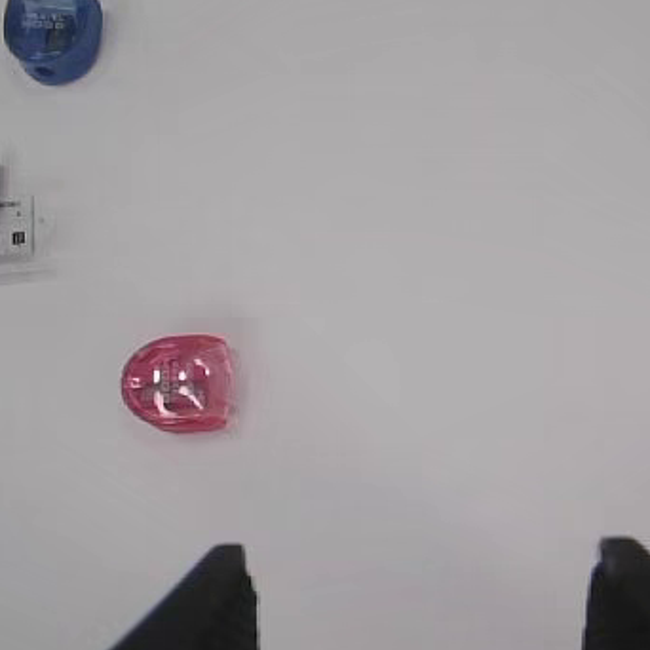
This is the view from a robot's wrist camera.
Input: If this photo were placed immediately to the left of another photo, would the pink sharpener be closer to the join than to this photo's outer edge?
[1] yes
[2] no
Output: 2
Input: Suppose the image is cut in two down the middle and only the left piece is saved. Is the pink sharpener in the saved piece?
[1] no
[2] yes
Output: 2
